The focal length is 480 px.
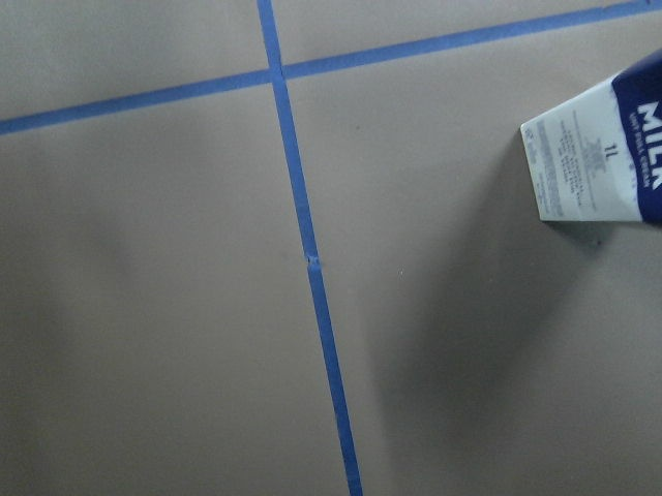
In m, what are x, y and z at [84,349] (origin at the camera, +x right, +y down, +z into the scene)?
(-0.179, 0.072, 0.348)

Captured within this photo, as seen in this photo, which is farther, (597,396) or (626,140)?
(597,396)

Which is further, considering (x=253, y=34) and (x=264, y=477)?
(x=264, y=477)

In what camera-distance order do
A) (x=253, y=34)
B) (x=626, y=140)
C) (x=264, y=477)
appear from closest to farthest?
(x=626, y=140) → (x=253, y=34) → (x=264, y=477)

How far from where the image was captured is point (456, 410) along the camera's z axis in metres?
0.351

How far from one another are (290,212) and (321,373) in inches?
4.68

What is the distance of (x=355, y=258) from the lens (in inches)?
13.55

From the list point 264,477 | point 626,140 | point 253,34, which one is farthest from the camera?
point 264,477

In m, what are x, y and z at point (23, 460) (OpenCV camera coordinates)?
(-0.228, 0.155, 0.353)

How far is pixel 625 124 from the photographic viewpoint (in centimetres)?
22.8

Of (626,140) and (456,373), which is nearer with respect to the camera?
(626,140)

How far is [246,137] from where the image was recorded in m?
0.338

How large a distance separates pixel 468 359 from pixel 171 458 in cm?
22.9

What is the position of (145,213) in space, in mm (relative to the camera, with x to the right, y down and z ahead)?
(-132, -27, 342)

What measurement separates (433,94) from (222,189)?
0.533 ft

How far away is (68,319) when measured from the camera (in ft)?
1.137

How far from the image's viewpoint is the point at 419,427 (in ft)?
1.155

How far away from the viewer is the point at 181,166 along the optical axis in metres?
0.340

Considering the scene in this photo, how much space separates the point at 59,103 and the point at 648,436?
0.487 m

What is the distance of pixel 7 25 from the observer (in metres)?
0.333

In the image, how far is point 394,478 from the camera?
35.5cm

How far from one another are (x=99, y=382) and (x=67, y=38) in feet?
0.804

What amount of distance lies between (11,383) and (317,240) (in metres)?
0.247
